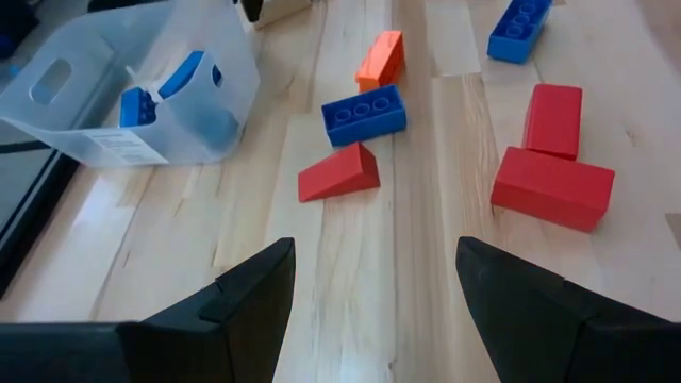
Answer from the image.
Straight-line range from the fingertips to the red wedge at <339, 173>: 15.1 centimetres.
